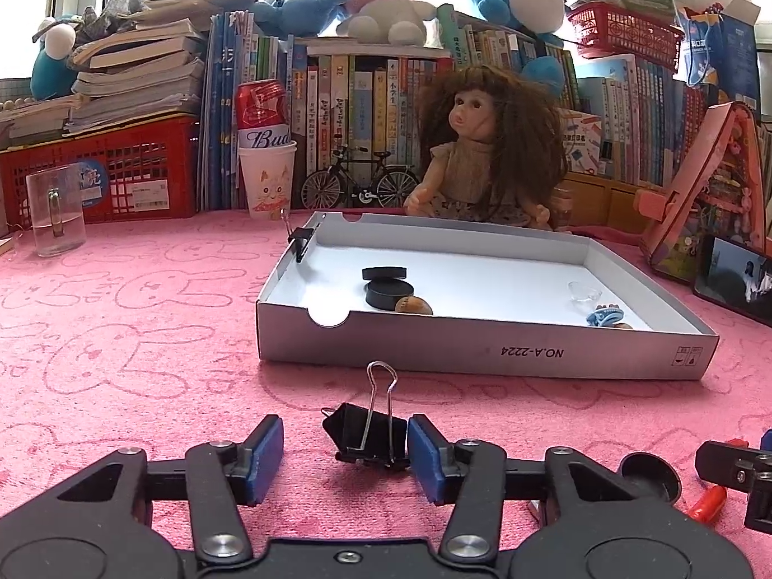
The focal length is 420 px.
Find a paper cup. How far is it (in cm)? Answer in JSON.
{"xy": [265, 166], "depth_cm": 48.6}
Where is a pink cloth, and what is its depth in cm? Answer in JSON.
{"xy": [125, 338], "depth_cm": 24.4}
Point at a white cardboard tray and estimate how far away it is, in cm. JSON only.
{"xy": [495, 285], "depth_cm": 34.1}
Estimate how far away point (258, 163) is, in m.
0.48
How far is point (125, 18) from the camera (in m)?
0.47
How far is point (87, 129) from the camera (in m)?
0.47
